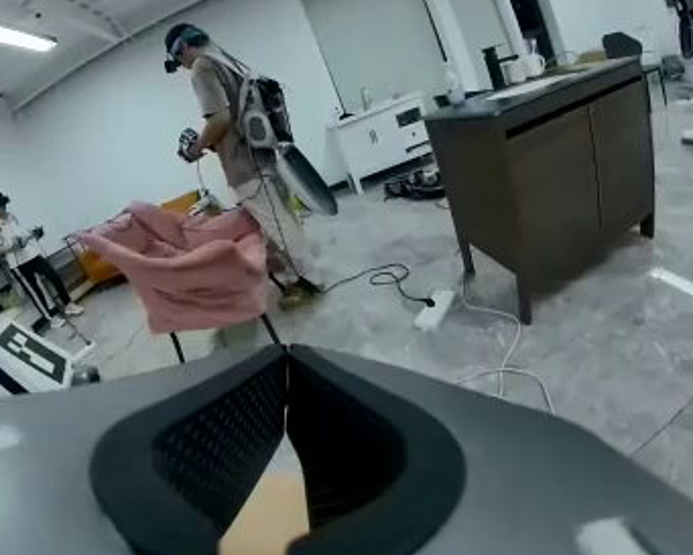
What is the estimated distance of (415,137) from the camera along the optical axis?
119.27 inches

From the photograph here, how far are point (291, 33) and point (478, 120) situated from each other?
121.17 inches

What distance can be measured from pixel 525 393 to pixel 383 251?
1.220 meters

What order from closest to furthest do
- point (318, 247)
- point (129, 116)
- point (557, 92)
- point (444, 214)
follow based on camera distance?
point (557, 92), point (444, 214), point (318, 247), point (129, 116)

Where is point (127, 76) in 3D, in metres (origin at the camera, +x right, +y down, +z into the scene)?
(-2.560, -2.274, 2.514)

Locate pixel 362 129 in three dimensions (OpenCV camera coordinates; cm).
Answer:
(19.9, -148.1, 287.9)

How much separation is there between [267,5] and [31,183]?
3.884 metres

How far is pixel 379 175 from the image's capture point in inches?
135.19

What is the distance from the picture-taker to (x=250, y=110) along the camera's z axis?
1219mm

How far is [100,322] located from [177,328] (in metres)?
1.830

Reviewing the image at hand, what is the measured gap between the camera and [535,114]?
75.2cm

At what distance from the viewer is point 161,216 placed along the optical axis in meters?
1.499

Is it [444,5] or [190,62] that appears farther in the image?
[444,5]

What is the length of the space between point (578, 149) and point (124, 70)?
4219 millimetres

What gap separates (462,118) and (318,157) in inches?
107.38

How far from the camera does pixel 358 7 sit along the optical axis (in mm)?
2769

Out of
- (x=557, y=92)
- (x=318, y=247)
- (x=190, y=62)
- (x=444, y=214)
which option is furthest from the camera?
(x=318, y=247)

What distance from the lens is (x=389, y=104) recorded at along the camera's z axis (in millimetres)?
2829

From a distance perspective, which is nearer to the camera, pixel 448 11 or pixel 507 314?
pixel 507 314

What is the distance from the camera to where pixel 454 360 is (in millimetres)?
1103

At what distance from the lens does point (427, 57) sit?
3.193 m

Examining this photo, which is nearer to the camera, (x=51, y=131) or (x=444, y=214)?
(x=444, y=214)

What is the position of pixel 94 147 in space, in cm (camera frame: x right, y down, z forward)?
(-312.2, -148.6, 279.8)
